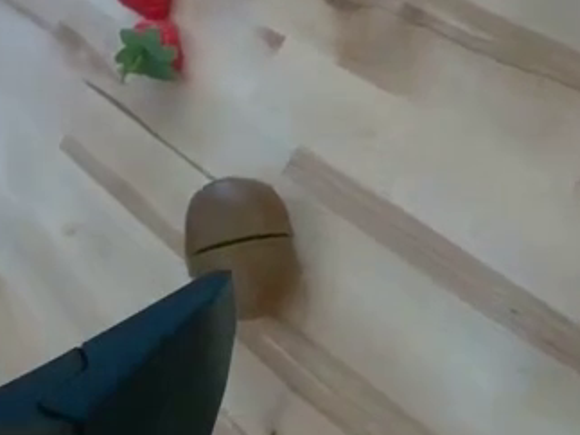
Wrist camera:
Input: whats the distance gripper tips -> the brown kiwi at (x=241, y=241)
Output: 15.8 centimeters
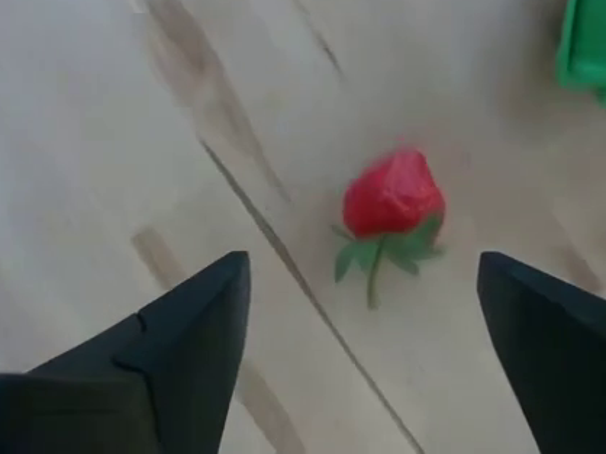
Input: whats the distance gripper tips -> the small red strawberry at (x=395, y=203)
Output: 3.2 centimeters
